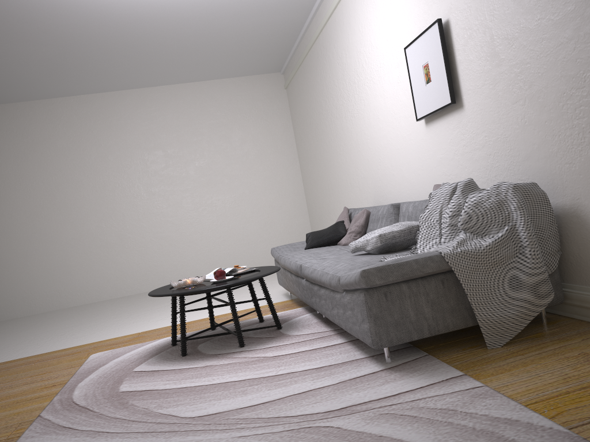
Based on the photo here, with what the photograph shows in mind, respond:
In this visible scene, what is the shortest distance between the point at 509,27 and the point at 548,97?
0.49 metres

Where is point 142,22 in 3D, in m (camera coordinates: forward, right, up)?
(5.68, -1.92, 2.22)

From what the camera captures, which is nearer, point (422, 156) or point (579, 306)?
point (579, 306)

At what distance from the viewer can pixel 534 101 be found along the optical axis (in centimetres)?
272

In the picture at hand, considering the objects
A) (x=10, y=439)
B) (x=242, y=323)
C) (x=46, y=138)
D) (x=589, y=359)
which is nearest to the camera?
(x=589, y=359)

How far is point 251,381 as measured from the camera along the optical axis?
2572 mm

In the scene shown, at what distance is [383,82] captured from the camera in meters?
4.62

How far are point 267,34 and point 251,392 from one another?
5.45 metres

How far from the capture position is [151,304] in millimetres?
6489

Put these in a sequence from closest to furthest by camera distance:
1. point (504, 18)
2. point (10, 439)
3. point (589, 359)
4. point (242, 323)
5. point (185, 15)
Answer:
1. point (589, 359)
2. point (10, 439)
3. point (504, 18)
4. point (242, 323)
5. point (185, 15)

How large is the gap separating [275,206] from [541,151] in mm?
6142

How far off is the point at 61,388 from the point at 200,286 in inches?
40.5

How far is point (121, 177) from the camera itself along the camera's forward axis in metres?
8.05

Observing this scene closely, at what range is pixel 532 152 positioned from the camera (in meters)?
2.81

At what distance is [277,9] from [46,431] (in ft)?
16.7

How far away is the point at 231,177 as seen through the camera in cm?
843

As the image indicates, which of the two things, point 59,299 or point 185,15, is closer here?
point 185,15

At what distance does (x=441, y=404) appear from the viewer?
6.25ft

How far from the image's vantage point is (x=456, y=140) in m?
3.57

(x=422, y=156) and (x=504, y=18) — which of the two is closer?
(x=504, y=18)

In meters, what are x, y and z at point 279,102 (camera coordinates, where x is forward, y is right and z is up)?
(8.64, -0.61, 2.02)

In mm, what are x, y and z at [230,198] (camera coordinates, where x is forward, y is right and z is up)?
(8422, -1407, 375)

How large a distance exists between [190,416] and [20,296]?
6.72 m
